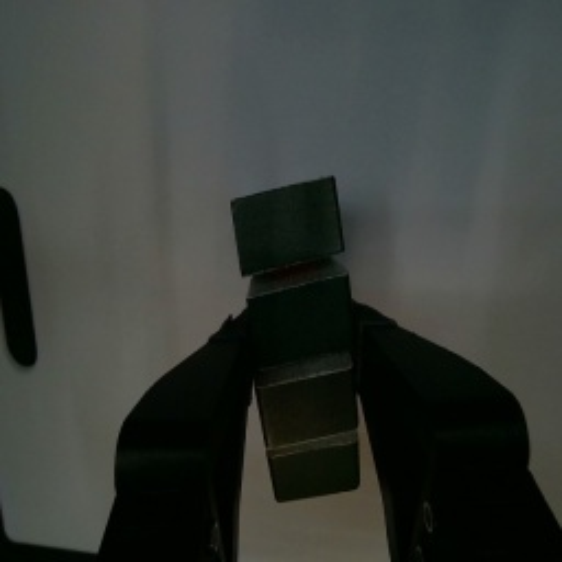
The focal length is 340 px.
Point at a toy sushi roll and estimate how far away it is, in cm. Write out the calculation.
Pixel: (288, 229)
Opposite edges: (235, 237), (339, 215)
Size in the image = √((339 − 235)² + (237 − 215)²) = 106 px
Physical size ≈ 3.5 cm
Distance = focal length × physical size / size in the image = 340 × 3.5 / 106 = 11.2 cm
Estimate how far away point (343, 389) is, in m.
0.112
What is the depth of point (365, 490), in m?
0.209
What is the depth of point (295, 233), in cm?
11.6
